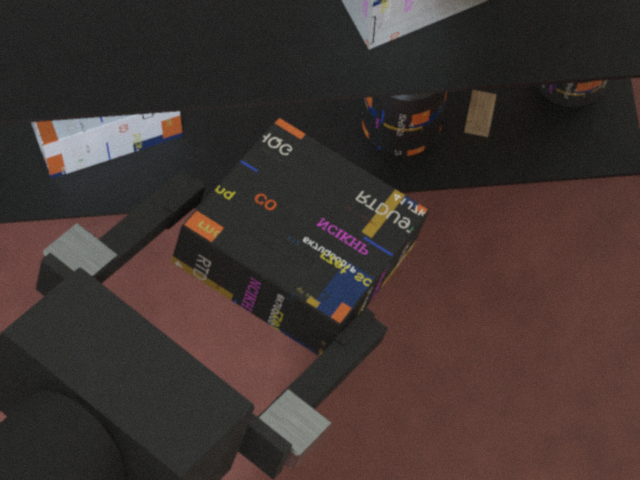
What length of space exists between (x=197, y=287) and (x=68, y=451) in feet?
3.076

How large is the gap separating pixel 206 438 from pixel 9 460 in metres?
0.075

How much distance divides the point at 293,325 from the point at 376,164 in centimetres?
89.5

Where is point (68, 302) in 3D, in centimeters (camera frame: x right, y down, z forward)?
(-9.8, 2.4, 76.2)

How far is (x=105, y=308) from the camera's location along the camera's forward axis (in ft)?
2.508

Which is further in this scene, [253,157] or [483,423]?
[483,423]

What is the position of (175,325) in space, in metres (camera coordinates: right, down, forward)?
(-0.121, 0.072, 1.646)

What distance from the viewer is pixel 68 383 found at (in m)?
0.740

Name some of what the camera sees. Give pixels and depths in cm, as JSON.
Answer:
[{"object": "box", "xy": [299, 236], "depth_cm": 82.4}]

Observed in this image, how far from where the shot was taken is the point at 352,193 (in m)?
0.845

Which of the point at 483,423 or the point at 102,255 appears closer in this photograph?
the point at 102,255

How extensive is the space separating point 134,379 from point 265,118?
3.232 ft

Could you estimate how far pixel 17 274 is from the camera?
1662 millimetres

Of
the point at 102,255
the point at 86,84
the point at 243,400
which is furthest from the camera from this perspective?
the point at 86,84

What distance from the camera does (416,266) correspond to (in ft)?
5.485

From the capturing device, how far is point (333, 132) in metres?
1.715

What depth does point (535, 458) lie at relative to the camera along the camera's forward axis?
63.23 inches

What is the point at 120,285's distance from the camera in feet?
5.445
